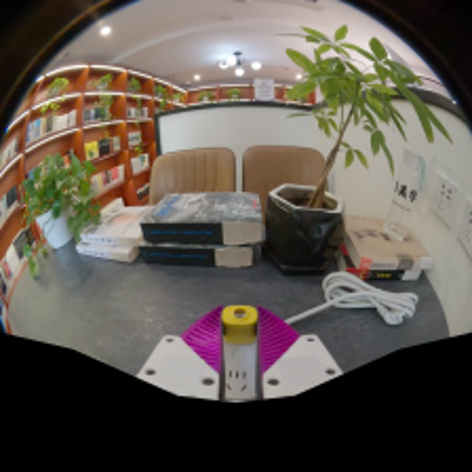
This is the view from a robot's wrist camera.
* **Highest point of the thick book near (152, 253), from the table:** 3.8 cm
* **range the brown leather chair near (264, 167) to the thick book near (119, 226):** 62.8 cm
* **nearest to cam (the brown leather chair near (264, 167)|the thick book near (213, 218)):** the thick book
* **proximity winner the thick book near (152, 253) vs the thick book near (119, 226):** the thick book near (152, 253)
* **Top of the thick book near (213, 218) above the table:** 8.9 cm
